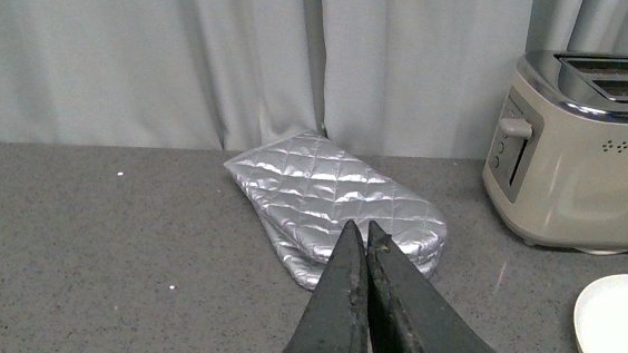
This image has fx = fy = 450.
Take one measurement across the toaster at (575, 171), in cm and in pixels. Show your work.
True size: about 22.7 cm
Opposite edges: (575, 54), (575, 247)
Apparent size = 247 - 54 = 193 px
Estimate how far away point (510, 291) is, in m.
0.463
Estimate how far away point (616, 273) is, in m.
0.489
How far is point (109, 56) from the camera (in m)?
0.601
